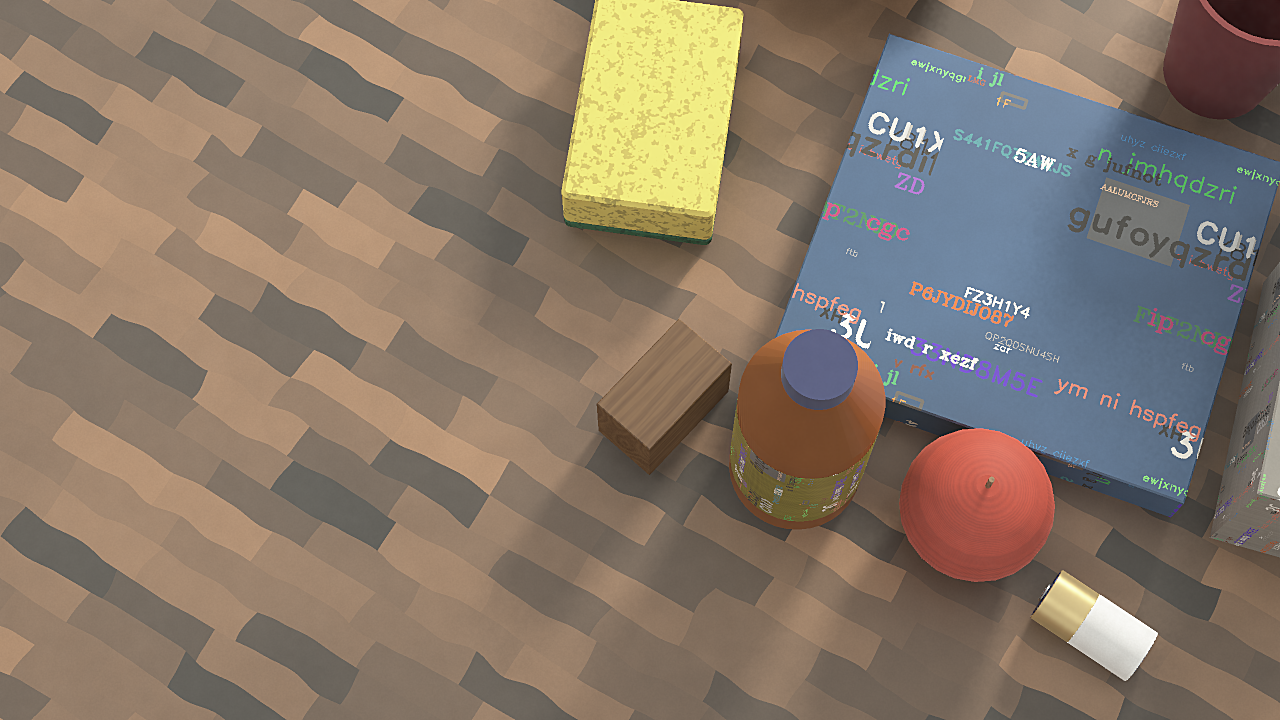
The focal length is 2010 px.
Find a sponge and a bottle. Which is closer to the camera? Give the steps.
Sponge: at (652, 119), depth ≈ 95.6 cm
Bottle: at (804, 427), depth ≈ 82.1 cm
Compare the depths: 82.1 < 95.6
Answer: bottle
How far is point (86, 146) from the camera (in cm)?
99.3
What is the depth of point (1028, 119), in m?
0.969
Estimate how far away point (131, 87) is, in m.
1.004
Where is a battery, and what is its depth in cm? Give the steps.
Pixel: (1094, 625)
Endpoints: (1043, 591), (1143, 658)
Apparent size = sqrt((1143 - 1043)^2 + (658 - 591)^2) = 120 px
True size ≈ 5.1 cm
Depth = focal length * true size / apparent size = 2010 * 5.1 / 120 = 85.4 cm
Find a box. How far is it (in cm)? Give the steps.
Pixel: (1037, 268)
Endpoints: (824, 207), (1231, 341)
Apparent size = sqrt((1231 - 824)^2 + (341 - 207)^2) = 428 px
True size ≈ 19.8 cm
Depth = focal length * true size / apparent size = 2010 * 19.8 / 428 = 93.0 cm
